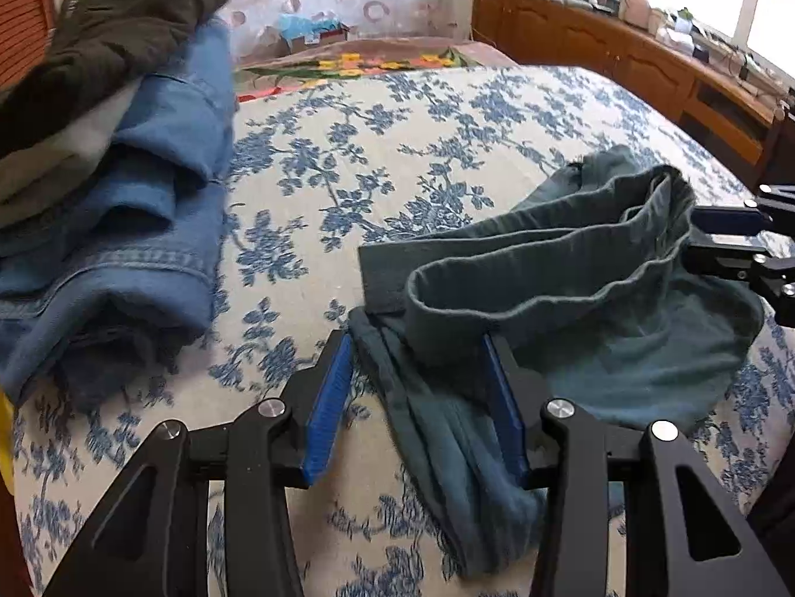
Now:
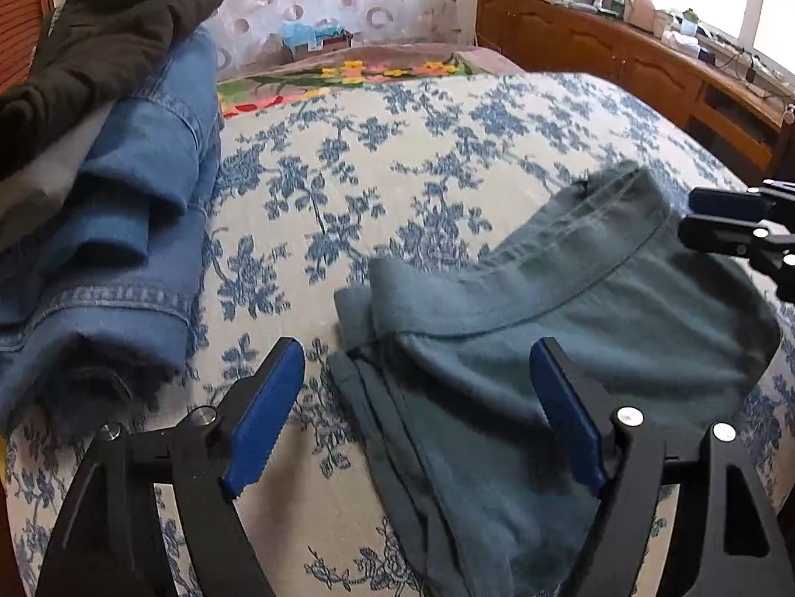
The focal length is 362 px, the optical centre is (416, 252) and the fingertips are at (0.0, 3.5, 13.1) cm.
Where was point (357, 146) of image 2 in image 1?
[364, 130]
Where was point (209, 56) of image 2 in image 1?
[226, 41]
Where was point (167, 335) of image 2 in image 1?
[192, 296]
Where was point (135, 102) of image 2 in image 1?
[161, 79]
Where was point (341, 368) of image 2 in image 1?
[358, 325]
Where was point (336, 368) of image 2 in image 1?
[354, 326]
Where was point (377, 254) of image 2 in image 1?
[388, 225]
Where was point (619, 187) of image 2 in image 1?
[611, 171]
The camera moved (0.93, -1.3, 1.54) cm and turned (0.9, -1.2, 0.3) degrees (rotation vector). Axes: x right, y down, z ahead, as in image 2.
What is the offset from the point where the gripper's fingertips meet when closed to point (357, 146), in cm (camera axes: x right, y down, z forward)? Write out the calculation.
Same point in image 1: (364, 130)
Lens distortion: too large to triangulate
Depth: about 26.7 cm
Right of the camera: about -4.5 cm
Down from the camera: about -8.1 cm
From the fingertips = (right, down, depth) - fingertips = (-4.5, -8.1, 26.7) - (0.0, 3.5, 13.1) = (-4.5, -11.6, 13.6) cm
Between the fingers? no
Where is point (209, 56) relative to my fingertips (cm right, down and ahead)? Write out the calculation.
Same point in image 1: (226, 41)
Lens distortion: too large to triangulate
Depth: about 20.5 cm
Right of the camera: about -15.2 cm
Down from the camera: about -14.4 cm
From the fingertips = (right, down, depth) - fingertips = (-15.2, -14.4, 20.5) - (0.0, 3.5, 13.1) = (-15.2, -17.9, 7.4) cm
Between the fingers? no
